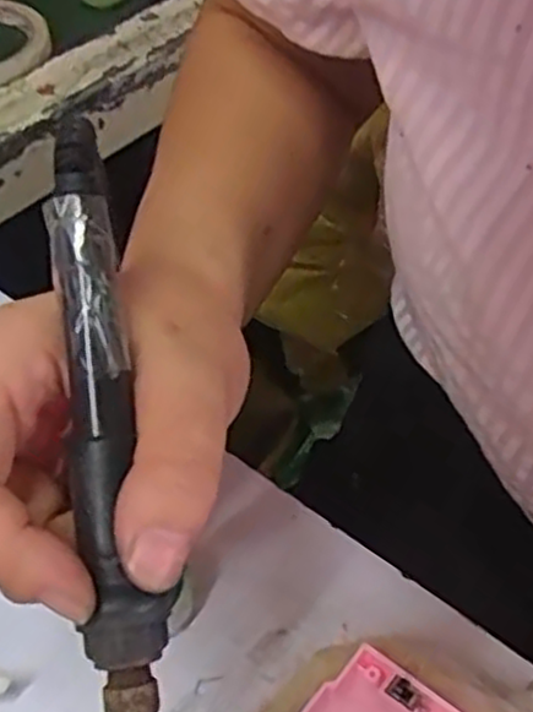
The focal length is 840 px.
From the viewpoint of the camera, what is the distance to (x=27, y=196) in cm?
50.4

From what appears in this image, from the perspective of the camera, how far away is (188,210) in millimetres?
303

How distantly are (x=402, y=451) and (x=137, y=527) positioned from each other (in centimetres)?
28.9

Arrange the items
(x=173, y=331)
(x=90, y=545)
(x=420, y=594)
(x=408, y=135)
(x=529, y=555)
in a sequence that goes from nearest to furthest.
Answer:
1. (x=90, y=545)
2. (x=173, y=331)
3. (x=408, y=135)
4. (x=420, y=594)
5. (x=529, y=555)

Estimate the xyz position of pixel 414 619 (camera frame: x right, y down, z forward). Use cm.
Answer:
(5.3, 9.4, 29.0)

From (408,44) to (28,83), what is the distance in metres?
0.318

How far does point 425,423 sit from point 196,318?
254 millimetres

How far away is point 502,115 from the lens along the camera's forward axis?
23.4 cm

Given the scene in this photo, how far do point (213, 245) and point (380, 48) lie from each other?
8.0 centimetres

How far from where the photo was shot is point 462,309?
0.263 metres

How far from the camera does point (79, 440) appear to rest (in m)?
0.204

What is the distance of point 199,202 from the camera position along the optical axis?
1.022ft

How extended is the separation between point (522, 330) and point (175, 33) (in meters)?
0.382

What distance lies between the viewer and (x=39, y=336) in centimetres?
21.1

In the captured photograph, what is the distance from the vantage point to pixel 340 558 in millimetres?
309

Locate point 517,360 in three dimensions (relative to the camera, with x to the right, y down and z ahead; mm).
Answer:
(76, 2, 250)

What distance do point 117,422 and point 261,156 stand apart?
0.592 ft

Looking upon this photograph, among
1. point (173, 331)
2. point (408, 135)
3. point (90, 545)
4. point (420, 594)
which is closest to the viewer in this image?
point (90, 545)

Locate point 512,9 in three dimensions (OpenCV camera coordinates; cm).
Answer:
(6.2, -8.6, 21.0)

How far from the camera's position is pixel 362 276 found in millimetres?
633

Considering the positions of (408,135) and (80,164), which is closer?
(80,164)

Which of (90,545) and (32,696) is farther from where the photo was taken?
(32,696)
